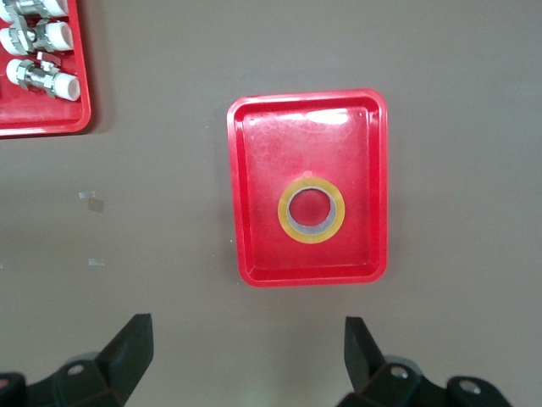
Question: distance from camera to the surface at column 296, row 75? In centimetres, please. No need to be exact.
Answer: About 55 centimetres.

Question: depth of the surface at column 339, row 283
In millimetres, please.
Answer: About 615 millimetres.

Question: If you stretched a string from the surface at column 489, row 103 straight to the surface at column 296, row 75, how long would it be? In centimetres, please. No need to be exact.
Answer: About 33 centimetres.

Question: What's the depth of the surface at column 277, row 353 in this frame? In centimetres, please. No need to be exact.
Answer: About 65 centimetres.

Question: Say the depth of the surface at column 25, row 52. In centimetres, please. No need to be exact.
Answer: About 52 centimetres.

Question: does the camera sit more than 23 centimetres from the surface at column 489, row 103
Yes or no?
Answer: Yes.

